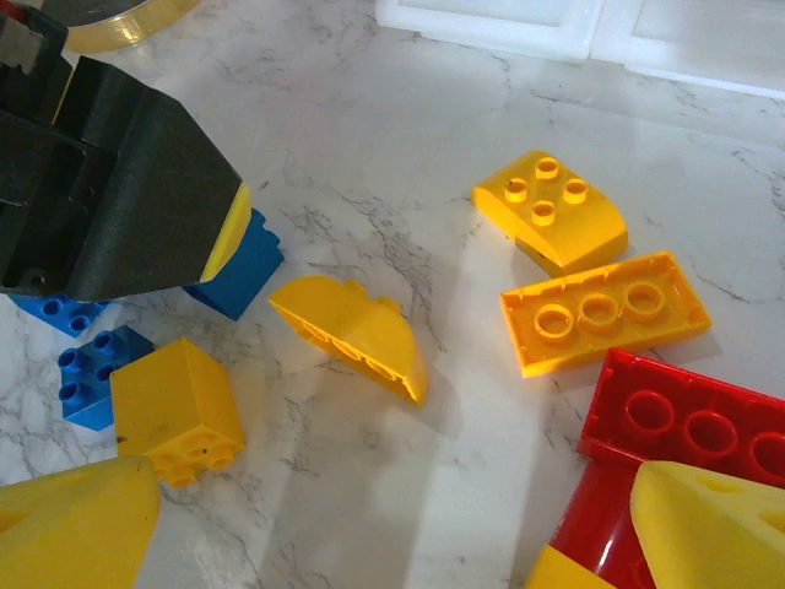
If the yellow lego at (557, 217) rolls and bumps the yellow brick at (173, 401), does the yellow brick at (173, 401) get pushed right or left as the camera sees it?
left
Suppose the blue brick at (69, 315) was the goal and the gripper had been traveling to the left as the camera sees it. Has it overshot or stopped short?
stopped short
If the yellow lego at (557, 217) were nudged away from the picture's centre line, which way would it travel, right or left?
right
